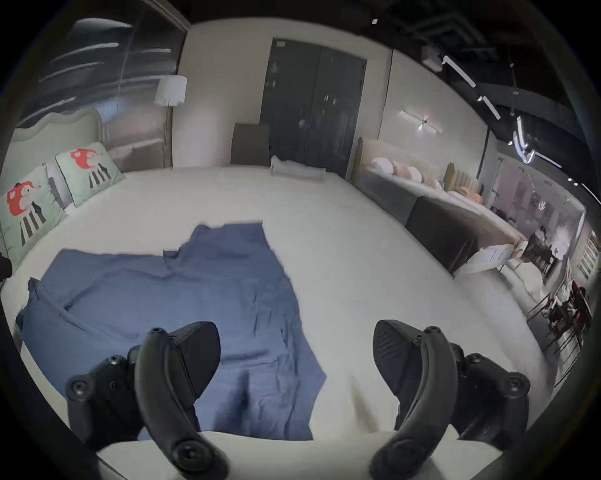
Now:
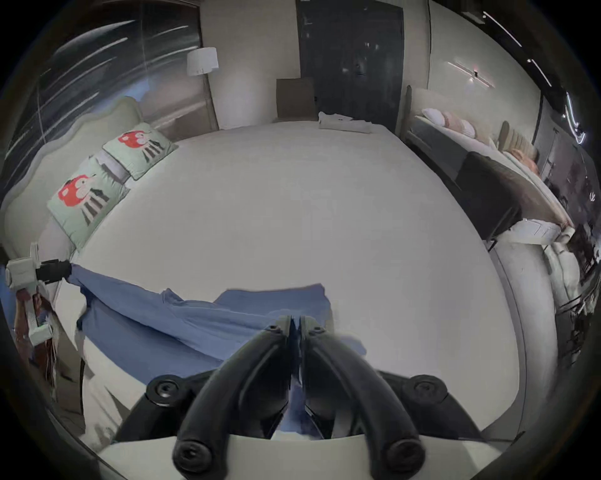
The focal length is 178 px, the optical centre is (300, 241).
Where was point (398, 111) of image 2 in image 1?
[348, 163]
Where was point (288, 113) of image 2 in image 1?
[242, 159]
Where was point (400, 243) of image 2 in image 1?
[372, 306]
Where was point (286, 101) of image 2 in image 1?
[241, 146]
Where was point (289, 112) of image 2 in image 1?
[242, 159]
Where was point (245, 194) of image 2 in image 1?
[172, 241]
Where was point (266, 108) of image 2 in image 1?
[221, 153]
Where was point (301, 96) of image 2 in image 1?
[256, 143]
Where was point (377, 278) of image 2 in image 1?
[350, 361]
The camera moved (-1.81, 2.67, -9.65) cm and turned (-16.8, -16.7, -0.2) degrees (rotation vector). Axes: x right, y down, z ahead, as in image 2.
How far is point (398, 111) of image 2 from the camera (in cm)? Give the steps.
In image 1: (348, 163)
Lens distortion: too large to triangulate
Estimated depth ≈ 194.4 cm
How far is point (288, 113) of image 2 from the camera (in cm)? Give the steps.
In image 1: (242, 159)
Lens distortion: too large to triangulate
Estimated depth ≈ 147.9 cm
